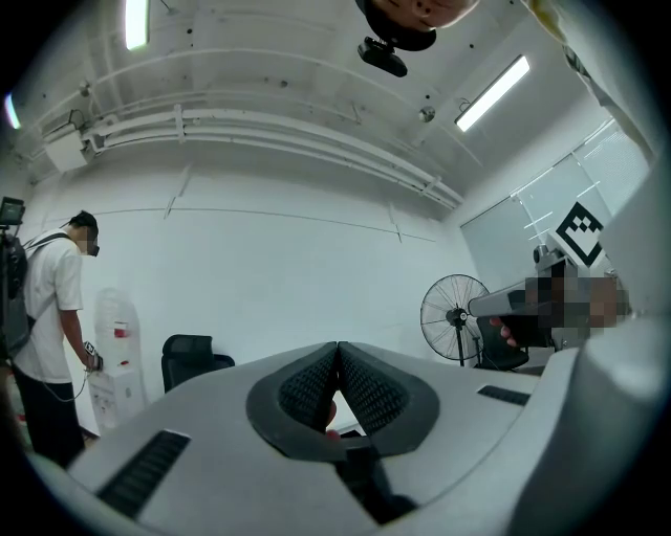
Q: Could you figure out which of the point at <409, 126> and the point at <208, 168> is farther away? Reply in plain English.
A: Looks like the point at <409, 126>.
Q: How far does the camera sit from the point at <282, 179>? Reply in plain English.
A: That's 2.1 m.
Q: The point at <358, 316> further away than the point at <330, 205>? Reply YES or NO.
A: NO
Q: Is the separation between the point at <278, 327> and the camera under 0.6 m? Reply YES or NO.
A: NO
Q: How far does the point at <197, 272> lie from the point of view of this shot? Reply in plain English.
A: It's 1.2 m away.
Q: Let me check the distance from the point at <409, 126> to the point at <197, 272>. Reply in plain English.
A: 4.1 m
